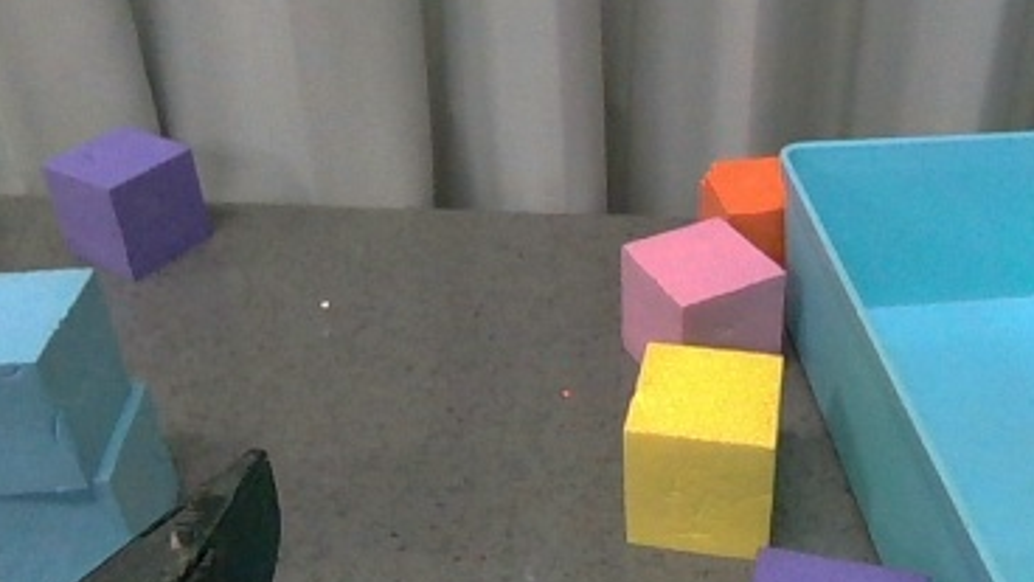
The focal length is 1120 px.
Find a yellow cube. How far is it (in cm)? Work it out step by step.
Position in the image: (706, 406)
Opposite edges: (690, 550), (708, 349)
Apparent size = √((708 - 690)² + (550 - 349)²) = 202 px
Physical size ≈ 8.1 cm
Distance from the camera = focal length · physical size / apparent size = 1120 · 8.1 / 202 = 44.9 cm
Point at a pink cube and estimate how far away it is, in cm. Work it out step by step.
Position in the image: (698, 285)
Opposite edges: (621, 288), (781, 284)
Apparent size = √((781 - 621)² + (288 - 284)²) = 160 px
Physical size ≈ 7.7 cm
Distance from the camera = focal length · physical size / apparent size = 1120 · 7.7 / 160 = 53.9 cm
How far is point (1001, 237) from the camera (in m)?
0.590
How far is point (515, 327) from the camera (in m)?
0.590
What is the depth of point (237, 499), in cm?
9.2
